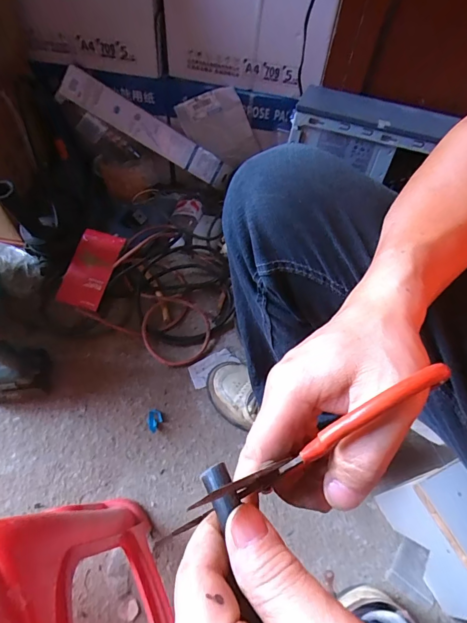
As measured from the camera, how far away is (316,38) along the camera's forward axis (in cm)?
62.3

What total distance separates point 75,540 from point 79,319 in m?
0.48

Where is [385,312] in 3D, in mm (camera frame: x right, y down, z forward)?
(82, 1, 207)

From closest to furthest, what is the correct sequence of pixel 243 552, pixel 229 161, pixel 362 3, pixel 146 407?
pixel 243 552, pixel 362 3, pixel 146 407, pixel 229 161

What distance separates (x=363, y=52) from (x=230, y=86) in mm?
302

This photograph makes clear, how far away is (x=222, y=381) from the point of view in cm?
65.5

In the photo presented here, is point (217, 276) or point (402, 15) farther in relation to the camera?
point (217, 276)

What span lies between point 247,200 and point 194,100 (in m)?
0.59

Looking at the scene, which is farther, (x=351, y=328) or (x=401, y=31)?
(x=401, y=31)

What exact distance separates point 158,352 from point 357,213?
0.50 m

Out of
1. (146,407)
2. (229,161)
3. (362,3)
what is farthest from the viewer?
(229,161)

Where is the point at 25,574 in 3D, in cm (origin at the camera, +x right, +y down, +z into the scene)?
(-12.9, 16.4, 23.7)

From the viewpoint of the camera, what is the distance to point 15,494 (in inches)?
23.03

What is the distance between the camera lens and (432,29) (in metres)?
0.52

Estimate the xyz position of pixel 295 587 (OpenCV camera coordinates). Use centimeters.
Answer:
(2.2, 9.8, 13.6)

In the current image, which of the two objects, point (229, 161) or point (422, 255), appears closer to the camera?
point (422, 255)

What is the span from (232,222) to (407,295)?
0.17 m

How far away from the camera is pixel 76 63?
2.563 ft

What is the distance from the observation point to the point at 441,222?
261 mm

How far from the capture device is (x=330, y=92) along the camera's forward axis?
59.1 cm

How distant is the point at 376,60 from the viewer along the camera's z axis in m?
0.55

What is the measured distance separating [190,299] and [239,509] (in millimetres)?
646

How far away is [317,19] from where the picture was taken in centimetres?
58.7
